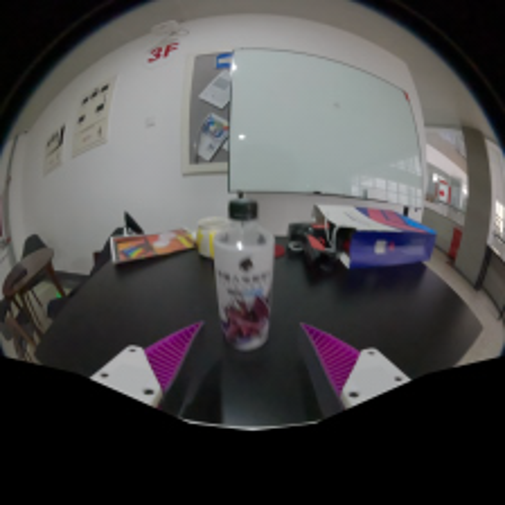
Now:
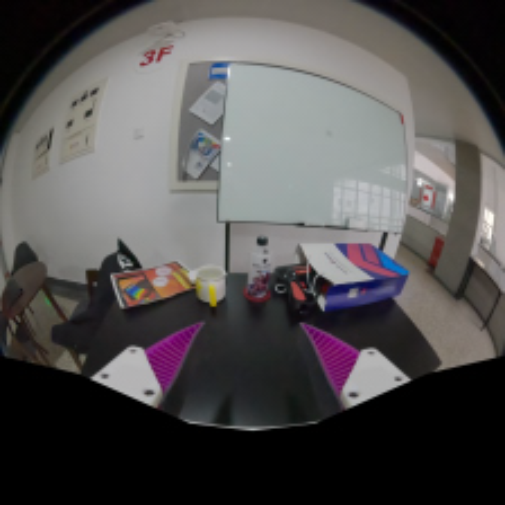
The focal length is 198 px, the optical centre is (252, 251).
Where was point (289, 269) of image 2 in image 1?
[305, 225]
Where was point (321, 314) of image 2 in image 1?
[345, 272]
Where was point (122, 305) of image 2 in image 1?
[116, 260]
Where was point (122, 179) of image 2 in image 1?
[135, 166]
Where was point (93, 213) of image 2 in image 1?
[105, 201]
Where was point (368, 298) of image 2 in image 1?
[397, 258]
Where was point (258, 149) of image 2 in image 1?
[267, 120]
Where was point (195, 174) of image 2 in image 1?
[206, 156]
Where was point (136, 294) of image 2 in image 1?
[133, 253]
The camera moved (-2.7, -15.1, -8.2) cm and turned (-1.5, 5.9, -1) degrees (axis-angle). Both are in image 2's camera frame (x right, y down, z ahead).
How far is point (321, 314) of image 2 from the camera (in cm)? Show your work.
Same point in image 1: (345, 272)
Lens distortion: too large to triangulate
Depth by eye ≈ 55.1 cm
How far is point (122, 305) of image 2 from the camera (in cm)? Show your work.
Same point in image 1: (116, 260)
Lens distortion: too large to triangulate
Depth by eye ≈ 47.6 cm
